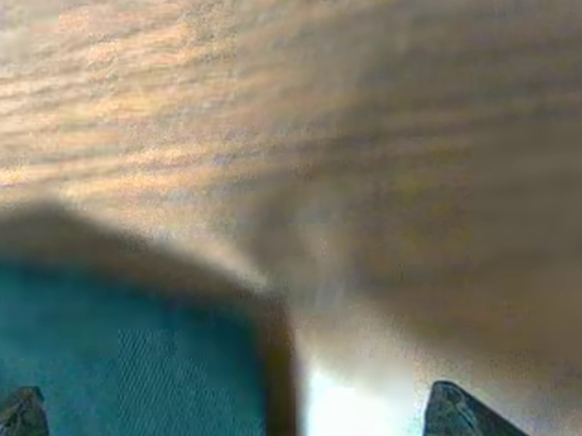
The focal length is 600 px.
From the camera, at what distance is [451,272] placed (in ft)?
0.43

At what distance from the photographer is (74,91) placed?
0.16 m

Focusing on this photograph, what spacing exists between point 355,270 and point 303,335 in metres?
0.02

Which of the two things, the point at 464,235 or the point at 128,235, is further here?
the point at 128,235

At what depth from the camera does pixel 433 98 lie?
0.14 meters

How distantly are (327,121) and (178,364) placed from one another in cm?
7.0

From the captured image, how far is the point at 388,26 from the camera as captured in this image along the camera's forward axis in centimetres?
13.8

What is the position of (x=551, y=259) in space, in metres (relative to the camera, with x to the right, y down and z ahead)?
(0.053, 0.008, 0.128)

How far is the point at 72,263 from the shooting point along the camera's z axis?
0.16 m

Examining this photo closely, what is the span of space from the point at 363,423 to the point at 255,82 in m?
0.08

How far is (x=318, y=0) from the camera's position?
5.61 inches

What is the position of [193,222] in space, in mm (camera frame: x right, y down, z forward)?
(-25, 1, 148)

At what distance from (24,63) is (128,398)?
0.10m

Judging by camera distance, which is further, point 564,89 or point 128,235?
point 128,235

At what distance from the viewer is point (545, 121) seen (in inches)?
5.08

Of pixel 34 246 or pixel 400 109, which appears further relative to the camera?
pixel 34 246

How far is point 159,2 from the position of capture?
15.3 centimetres

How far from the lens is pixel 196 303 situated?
14.7 centimetres

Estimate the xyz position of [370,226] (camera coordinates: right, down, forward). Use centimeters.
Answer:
(1.7, 0.2, 13.7)

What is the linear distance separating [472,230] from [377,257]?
0.068ft

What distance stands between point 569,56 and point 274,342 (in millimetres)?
88
